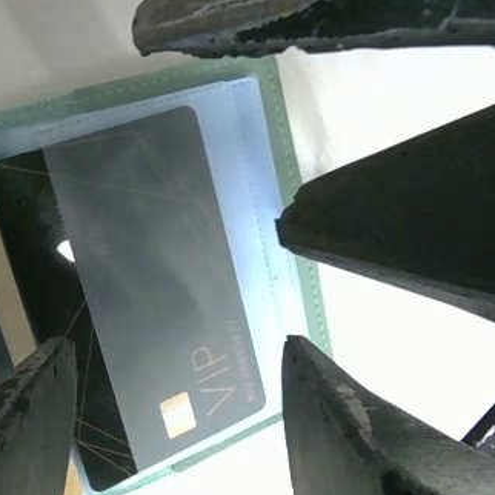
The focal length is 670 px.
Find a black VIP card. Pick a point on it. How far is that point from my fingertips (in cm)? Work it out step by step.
Where the fingertips would meet: at (177, 352), depth ≈ 14.9 cm
Black VIP card: at (105, 199), depth ≈ 16.2 cm
Ahead = object depth - fingertip depth = 16.2 - 14.9 = 1.3 cm
Right of the fingertips ≈ -1.8 cm
Down from the fingertips ≈ -3.6 cm
Total distance = √(ahead² + right² + down²) = √(1.3² + (-1.8)² + (-3.6)²) = 4.2 cm
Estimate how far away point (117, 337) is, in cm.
17.0
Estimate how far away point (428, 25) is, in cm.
6.8
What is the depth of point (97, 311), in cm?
16.5
